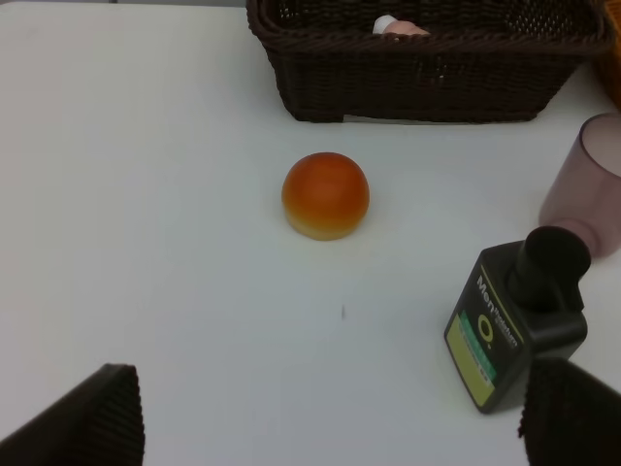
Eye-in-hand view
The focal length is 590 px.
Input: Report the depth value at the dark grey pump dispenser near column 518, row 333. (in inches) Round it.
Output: The camera is 12 in from the dark grey pump dispenser near column 518, row 333.
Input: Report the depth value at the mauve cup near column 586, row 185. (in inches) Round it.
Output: The camera is 15 in from the mauve cup near column 586, row 185.
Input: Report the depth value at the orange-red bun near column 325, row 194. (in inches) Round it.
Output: The camera is 17 in from the orange-red bun near column 325, row 194.
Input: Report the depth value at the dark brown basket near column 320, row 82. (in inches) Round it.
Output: The camera is 19 in from the dark brown basket near column 320, row 82.
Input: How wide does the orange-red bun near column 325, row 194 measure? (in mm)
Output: Just about 65 mm.
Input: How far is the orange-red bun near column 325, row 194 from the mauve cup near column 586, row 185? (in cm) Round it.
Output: Straight line: 17 cm.
